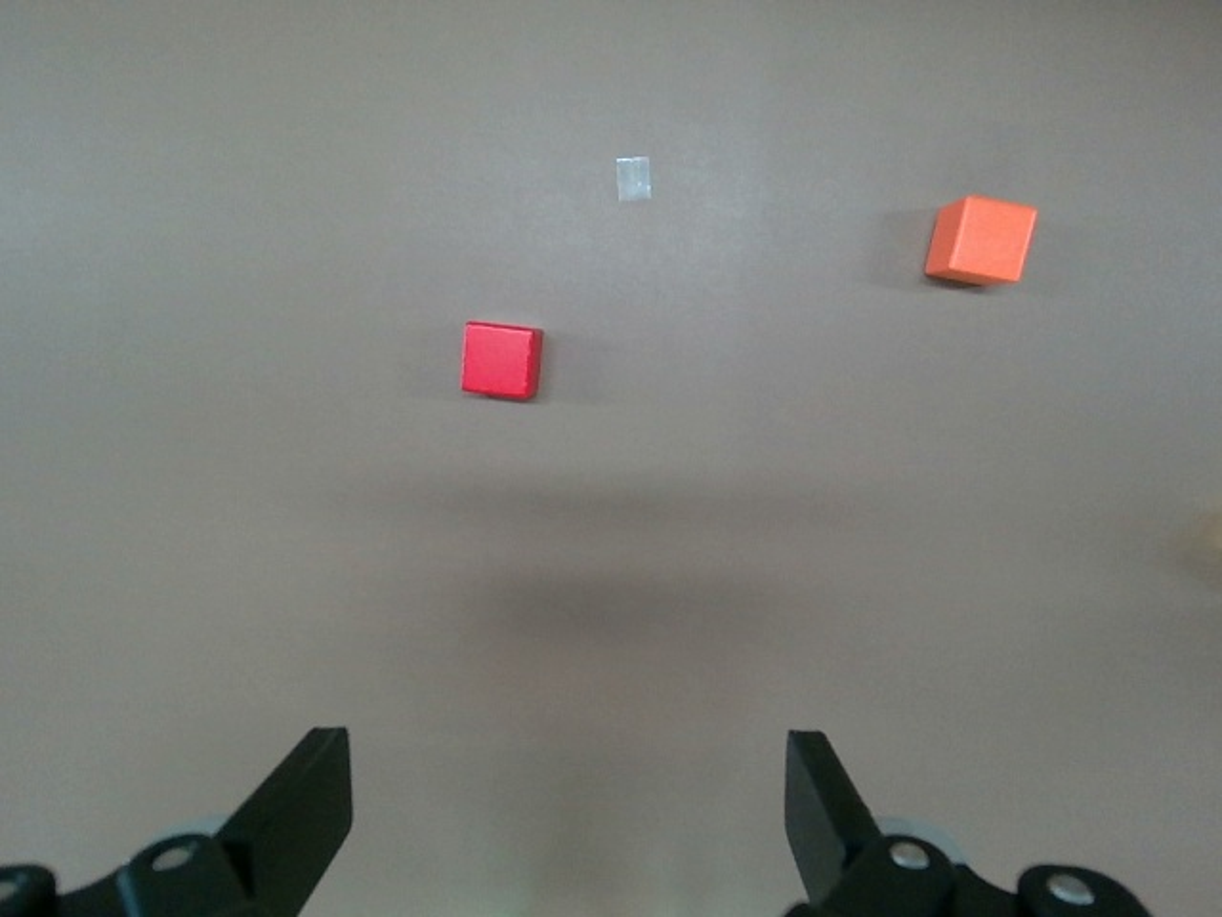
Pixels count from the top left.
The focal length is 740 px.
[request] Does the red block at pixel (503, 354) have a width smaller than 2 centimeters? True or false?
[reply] false
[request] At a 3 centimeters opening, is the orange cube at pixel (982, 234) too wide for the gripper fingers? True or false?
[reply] true
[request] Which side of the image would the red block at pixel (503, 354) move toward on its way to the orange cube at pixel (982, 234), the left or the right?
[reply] right
